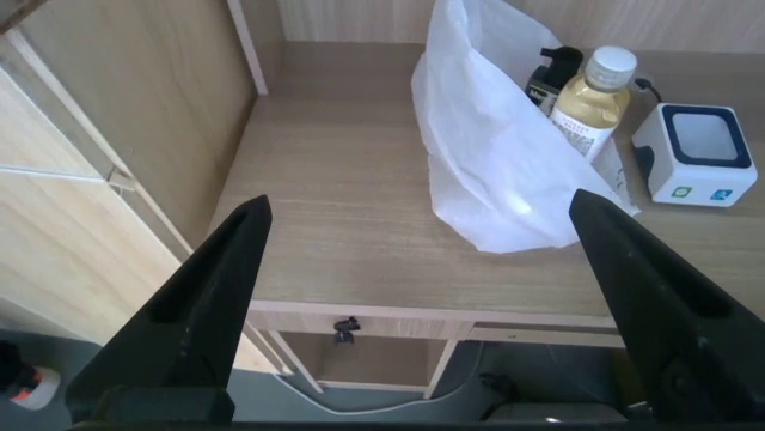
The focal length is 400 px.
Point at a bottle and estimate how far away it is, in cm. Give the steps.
Position in the image: (593, 99)
Opposite edges: (571, 80), (621, 115)
Span in pixels = sqrt((621 - 571)^2 + (115 - 80)^2) = 61 px
Actual span: about 5.8 cm
Distance = focal length * actual span / span in pixels = 400 * 5.8 / 61 = 38.0 cm
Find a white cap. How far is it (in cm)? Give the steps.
Position in the image: (612, 65)
Opposite edges: (600, 88), (619, 48)
Span in pixels = sqrt((619 - 600)^2 + (88 - 48)^2) = 44 px
Actual span: about 4.0 cm
Distance = focal length * actual span / span in pixels = 400 * 4.0 / 44 = 36.4 cm
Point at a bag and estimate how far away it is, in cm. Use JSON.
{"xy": [510, 171], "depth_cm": 40.6}
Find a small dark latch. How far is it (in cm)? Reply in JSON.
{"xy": [349, 325], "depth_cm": 45.5}
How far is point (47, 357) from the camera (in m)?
1.154
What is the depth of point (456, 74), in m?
0.437
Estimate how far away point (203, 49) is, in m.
0.474
